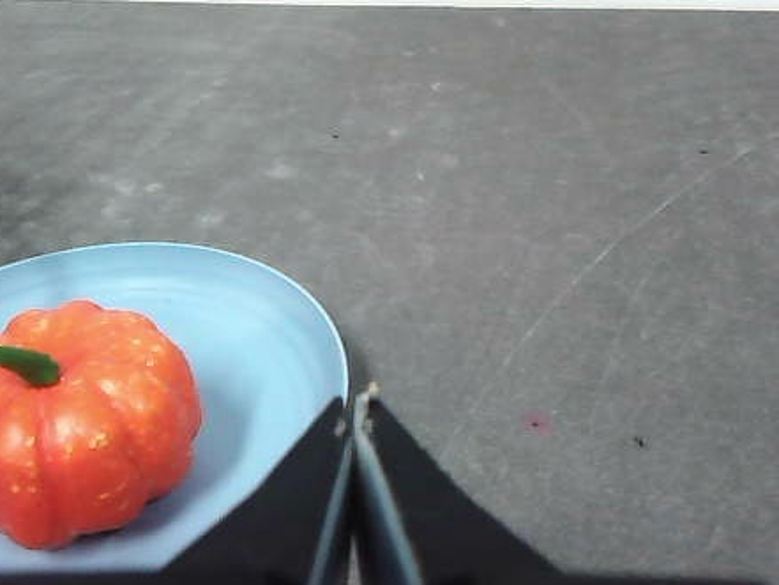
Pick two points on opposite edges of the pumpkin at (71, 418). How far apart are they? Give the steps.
Real span ≈ 7.9 cm
Edge pixels: (34, 310), (110, 530)
Span in the image = √((110 − 34)² + (530 − 310)²) = 233 px
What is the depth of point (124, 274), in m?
0.366
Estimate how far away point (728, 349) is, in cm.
32.8
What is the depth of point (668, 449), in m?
0.286
